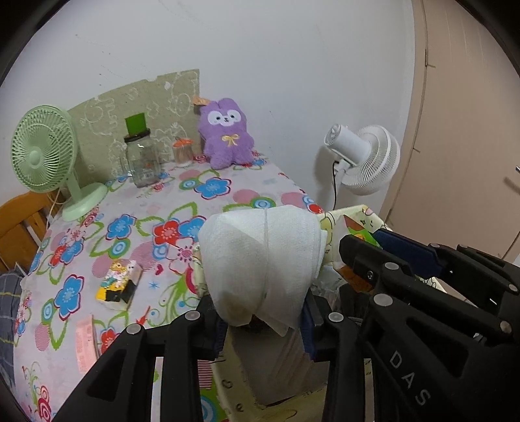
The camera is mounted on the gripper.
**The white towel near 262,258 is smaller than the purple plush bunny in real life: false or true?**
true

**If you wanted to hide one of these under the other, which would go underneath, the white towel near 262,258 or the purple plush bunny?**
the white towel

